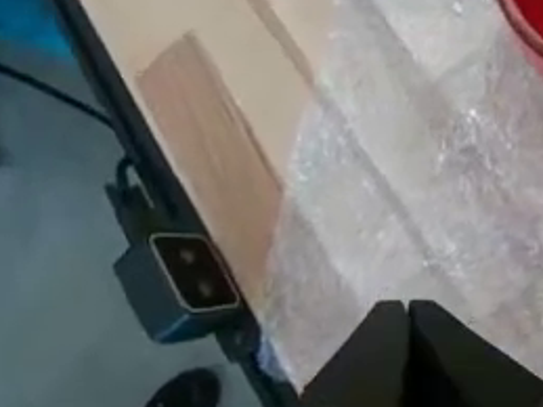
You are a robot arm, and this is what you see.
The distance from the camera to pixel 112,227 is 1332 mm.
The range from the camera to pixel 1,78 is 1505 mm.
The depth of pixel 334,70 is 337 mm.
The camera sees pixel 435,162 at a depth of 308 mm.
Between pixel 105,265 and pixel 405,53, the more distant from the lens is pixel 105,265.
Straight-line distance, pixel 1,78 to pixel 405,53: 1354 mm.
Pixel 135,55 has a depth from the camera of 396 mm.
